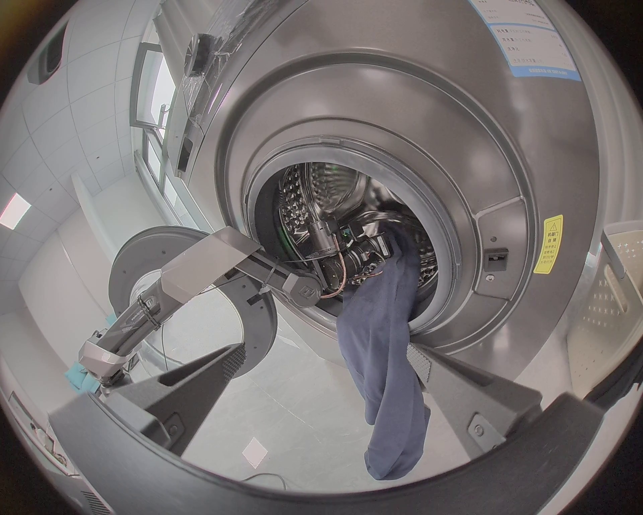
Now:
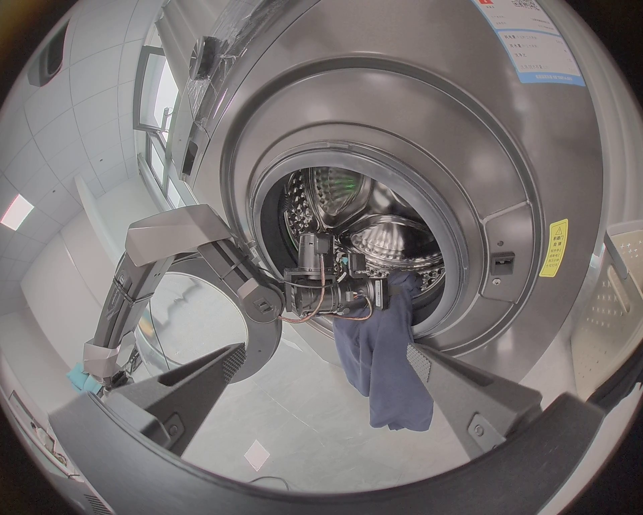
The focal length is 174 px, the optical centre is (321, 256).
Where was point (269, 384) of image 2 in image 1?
[265, 380]
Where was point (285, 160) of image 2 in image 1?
[278, 156]
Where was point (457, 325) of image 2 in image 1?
[451, 322]
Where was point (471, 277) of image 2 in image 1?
[464, 273]
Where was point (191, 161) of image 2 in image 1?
[186, 157]
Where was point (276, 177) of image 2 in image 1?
[269, 172]
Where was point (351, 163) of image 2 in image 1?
[343, 158]
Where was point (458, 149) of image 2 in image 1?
[451, 144]
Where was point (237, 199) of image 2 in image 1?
[231, 195]
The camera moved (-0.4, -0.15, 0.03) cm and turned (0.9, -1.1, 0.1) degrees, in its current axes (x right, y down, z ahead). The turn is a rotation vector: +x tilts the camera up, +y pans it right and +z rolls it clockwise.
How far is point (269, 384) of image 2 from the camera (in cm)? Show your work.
Match in image 1: (265, 380)
Lens distortion: too large to triangulate
Depth ≈ 63.6 cm
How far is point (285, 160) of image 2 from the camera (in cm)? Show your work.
Match in image 1: (278, 156)
Lens distortion: too large to triangulate
Depth ≈ 16.9 cm
